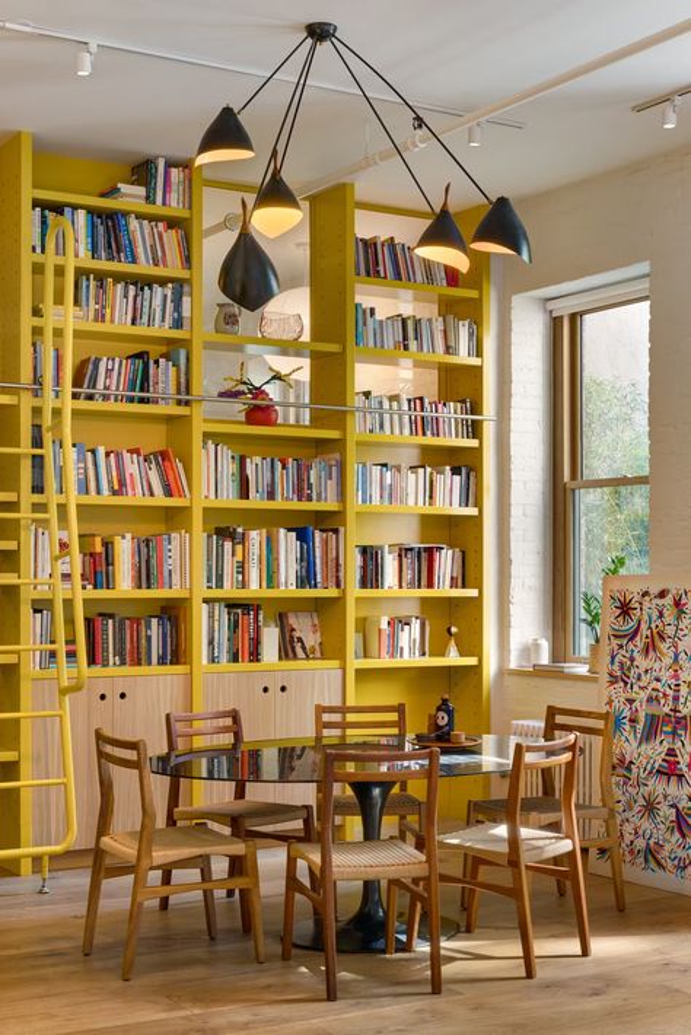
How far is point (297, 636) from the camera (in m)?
7.641
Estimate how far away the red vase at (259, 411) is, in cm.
738.7
